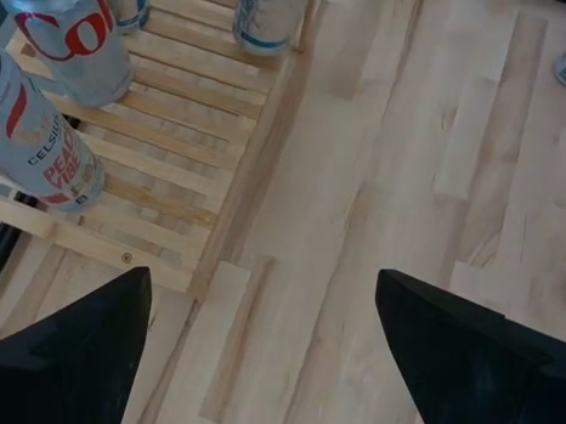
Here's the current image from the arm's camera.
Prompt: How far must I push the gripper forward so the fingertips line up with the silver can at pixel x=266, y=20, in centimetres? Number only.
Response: 26.4

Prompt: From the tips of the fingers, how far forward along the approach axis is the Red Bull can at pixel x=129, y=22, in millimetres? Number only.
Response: 306

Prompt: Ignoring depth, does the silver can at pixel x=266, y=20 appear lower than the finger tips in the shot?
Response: nope

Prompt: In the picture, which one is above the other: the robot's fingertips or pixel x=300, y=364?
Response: the robot's fingertips

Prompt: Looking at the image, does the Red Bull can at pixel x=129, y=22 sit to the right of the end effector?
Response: nope

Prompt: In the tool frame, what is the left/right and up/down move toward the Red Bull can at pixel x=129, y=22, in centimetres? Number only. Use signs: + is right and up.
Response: (-11.2, 10.6)

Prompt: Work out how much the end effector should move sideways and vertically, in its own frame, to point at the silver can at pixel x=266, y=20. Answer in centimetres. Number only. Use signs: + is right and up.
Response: (1.2, 10.2)

